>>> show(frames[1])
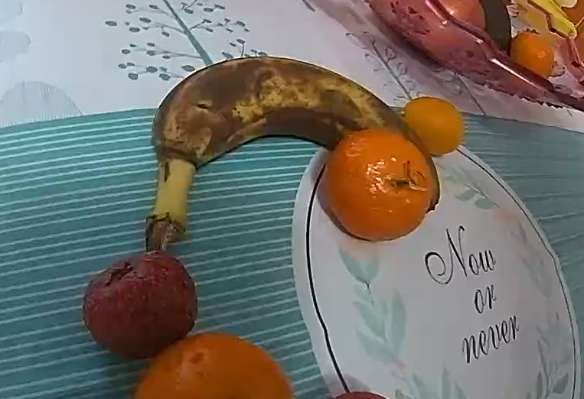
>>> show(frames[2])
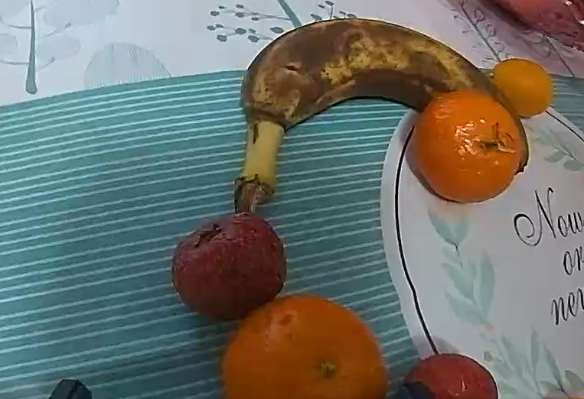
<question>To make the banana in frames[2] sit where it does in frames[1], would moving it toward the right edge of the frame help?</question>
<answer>no</answer>
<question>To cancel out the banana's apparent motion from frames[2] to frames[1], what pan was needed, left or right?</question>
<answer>left</answer>
